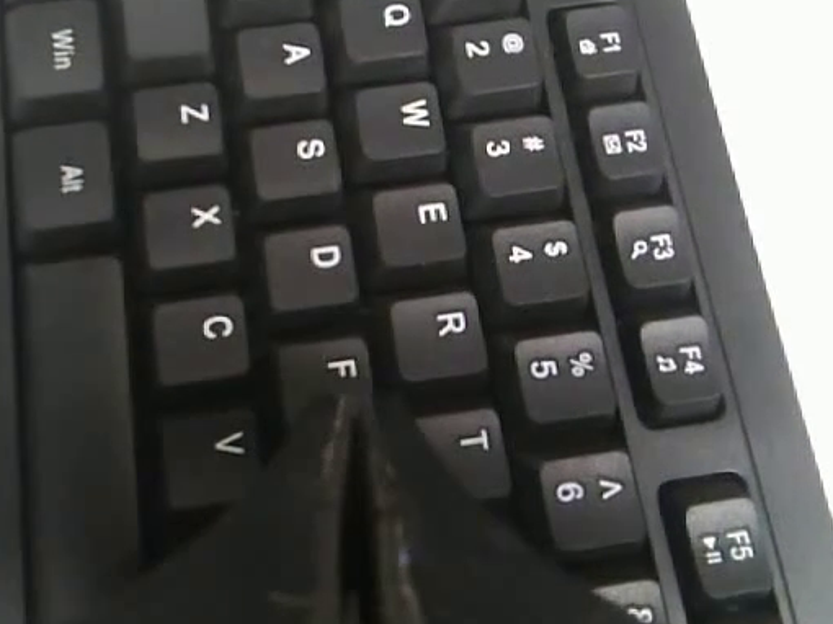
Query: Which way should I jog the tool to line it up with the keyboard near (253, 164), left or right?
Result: Left.
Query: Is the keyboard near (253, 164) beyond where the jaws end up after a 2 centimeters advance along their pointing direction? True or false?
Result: True.
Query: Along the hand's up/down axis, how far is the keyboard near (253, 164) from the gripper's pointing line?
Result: 4 centimeters up.
